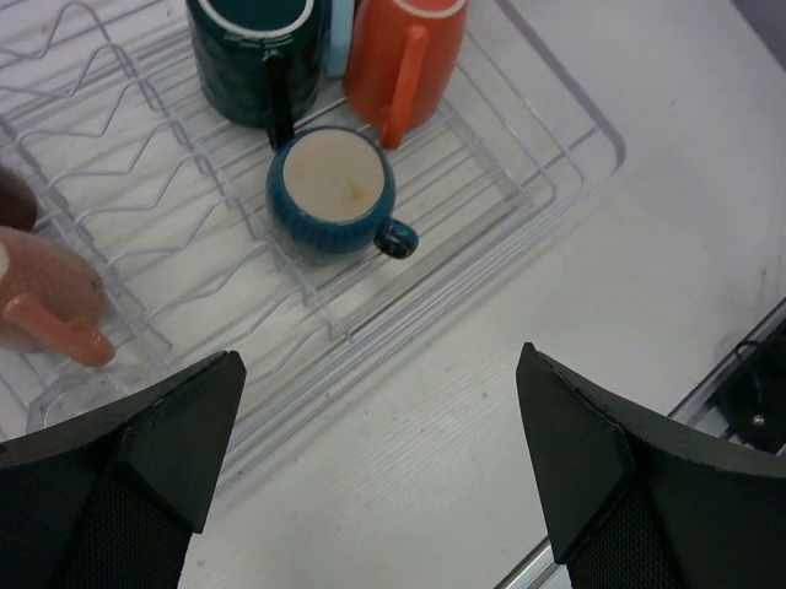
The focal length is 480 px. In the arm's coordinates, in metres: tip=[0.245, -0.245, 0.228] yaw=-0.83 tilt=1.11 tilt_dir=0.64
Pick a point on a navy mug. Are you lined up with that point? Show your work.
Navy mug: at (332, 183)
Going straight down, the gripper lands at: (322, 405)
Error right in the picture ≈ -0.007 m, ignoring height (the point only appears right of the landing spot because of the viewpoint)
Error up in the picture ≈ 0.129 m
Picture right, in the arm's axes = (cos(yaw), sin(yaw)) = (cos(-0.83), sin(-0.83)) = (0.675, -0.738)
Picture up, in the arm's axes = (-sin(yaw), cos(yaw)) = (0.738, 0.675)
Move = error right × picture right + error up × picture up = -0.007 × (0.675, -0.738) + 0.129 × (0.738, 0.675) = (0.090, 0.092) m
Goal = tip + move = (0.245, -0.245) + (0.090, 0.092) = (0.335, -0.153) m
Length of the move = √(0.090² + 0.092²) = 0.129 m
Lined up (within 0.02 m)? 0.129 ≥ 0.02, so no
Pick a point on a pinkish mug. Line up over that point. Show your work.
Pinkish mug: at (53, 300)
Going straight down, the gripper lands at: (322, 405)
Error right in the picture ≈ -0.150 m
Error up in the picture ≈ 0.049 m
Picture right, in the arm's axes = (cos(yaw), sin(yaw)) = (cos(-0.83), sin(-0.83)) = (0.675, -0.738)
Picture up, in the arm's axes = (-sin(yaw), cos(yaw)) = (0.738, 0.675)
Move = error right × picture right + error up × picture up = -0.150 × (0.675, -0.738) + 0.049 × (0.738, 0.675) = (-0.065, 0.144) m
Goal = tip + move = (0.245, -0.245) + (-0.065, 0.144) = (0.180, -0.101) m
Length of the move = √((-0.065)² + 0.144²) = 0.158 m
Lined up before moving (within 0.02 m)? 0.158 ≥ 0.02, so no
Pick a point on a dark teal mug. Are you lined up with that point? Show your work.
Dark teal mug: at (258, 48)
Going straight down, the gripper lands at: (322, 405)
Error right in the picture ≈ -0.056 m
Error up in the picture ≈ 0.203 m
Picture right, in the arm's axes = (cos(yaw), sin(yaw)) = (cos(-0.83), sin(-0.83)) = (0.675, -0.738)
Picture up, in the arm's axes = (-sin(yaw), cos(yaw)) = (0.738, 0.675)
Move = error right × picture right + error up × picture up = -0.056 × (0.675, -0.738) + 0.203 × (0.738, 0.675) = (0.112, 0.178) m
Goal = tip + move = (0.245, -0.245) + (0.112, 0.178) = (0.357, -0.067) m
Length of the move = √(0.112² + 0.178²) = 0.210 m
Lined up (within 0.02 m)? 0.210 ≥ 0.02, so no
